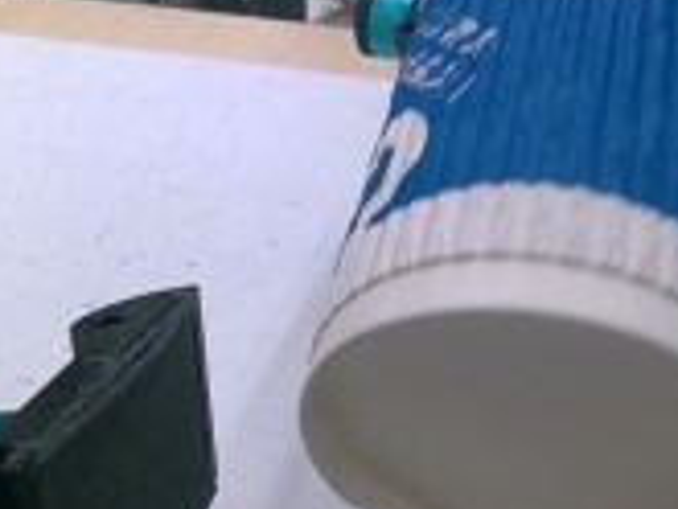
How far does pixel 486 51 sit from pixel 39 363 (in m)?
0.233

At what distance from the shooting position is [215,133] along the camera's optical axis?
0.453 metres

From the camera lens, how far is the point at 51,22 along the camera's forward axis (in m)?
0.588

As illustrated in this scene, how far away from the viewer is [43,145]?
0.440 meters

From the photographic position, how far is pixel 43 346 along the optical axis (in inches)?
12.71

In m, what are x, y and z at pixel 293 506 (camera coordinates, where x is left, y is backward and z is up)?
(0.013, -0.261, -0.074)

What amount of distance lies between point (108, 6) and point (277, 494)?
0.443 metres

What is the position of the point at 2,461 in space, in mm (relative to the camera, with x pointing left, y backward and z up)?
(26, -73, -17)

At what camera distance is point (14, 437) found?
7.6 cm

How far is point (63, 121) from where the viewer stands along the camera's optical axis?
0.462m

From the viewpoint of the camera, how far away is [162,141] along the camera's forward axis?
0.444 metres

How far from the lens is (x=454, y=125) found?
110 mm

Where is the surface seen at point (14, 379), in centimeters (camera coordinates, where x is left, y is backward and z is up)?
(10.6, -30.9, -4.2)

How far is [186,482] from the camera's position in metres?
0.097
